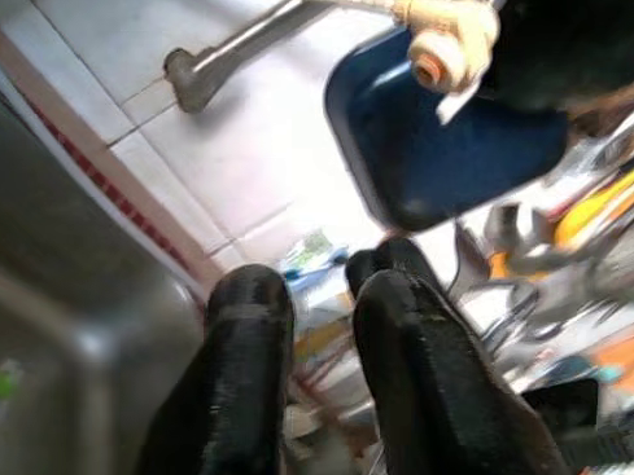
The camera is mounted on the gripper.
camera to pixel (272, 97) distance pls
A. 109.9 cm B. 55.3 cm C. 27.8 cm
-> B.
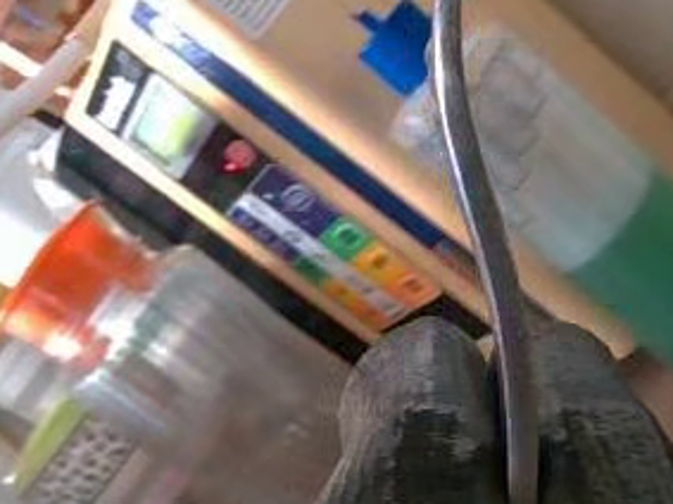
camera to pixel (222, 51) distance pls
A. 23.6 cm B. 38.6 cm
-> B.
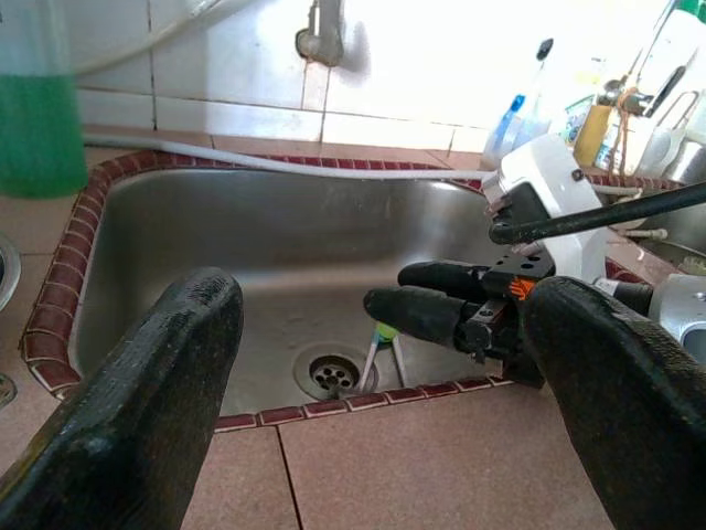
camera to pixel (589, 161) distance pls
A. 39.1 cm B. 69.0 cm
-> B.
